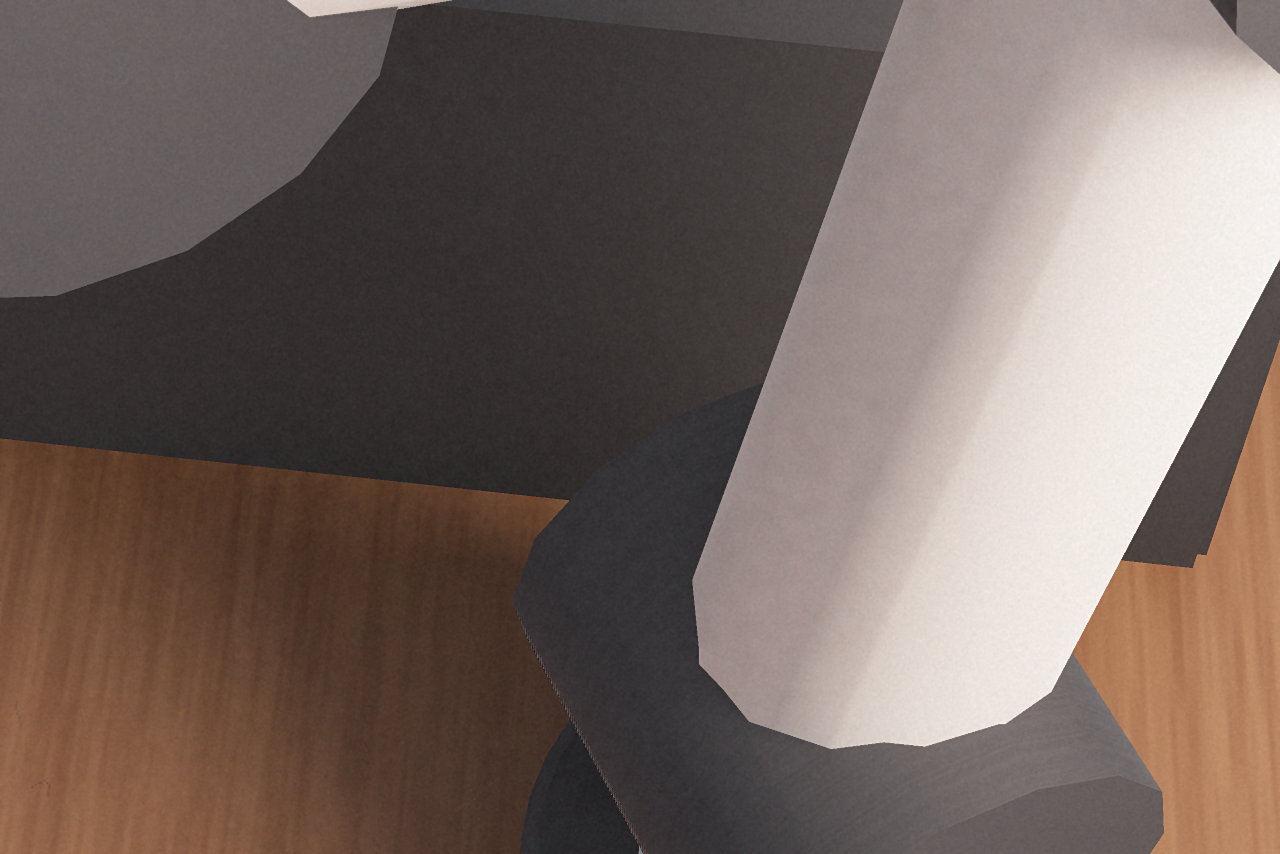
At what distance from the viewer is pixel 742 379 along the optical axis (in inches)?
31.74

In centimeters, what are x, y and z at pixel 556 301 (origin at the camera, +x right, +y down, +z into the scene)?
(-2.0, -3.0, 78.8)

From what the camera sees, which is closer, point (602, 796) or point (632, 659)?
point (632, 659)

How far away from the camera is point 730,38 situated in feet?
2.31

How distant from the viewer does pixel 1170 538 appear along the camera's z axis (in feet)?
2.77

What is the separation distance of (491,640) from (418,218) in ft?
0.40

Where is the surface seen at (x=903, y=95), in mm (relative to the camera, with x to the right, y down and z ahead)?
(44, -55, 552)

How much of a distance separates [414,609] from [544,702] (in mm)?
42

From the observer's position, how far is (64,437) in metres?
0.86

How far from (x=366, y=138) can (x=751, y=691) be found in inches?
6.60

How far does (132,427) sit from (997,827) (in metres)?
0.29

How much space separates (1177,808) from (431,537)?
19.8 centimetres

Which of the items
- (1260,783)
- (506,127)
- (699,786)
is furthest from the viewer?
(1260,783)

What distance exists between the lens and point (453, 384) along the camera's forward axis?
820 millimetres

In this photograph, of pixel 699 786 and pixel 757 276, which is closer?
pixel 699 786

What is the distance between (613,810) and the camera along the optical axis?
2.519 ft

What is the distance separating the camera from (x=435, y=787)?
2.654 feet

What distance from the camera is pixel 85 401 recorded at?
2.765 ft

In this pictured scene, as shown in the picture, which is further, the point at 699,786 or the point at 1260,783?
the point at 1260,783

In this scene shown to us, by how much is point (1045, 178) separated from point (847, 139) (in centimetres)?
19.8

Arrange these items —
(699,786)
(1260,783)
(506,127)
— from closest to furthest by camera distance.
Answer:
(699,786)
(506,127)
(1260,783)

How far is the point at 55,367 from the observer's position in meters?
0.83

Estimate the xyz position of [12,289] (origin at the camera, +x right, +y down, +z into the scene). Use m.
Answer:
(-0.099, -0.022, 0.524)
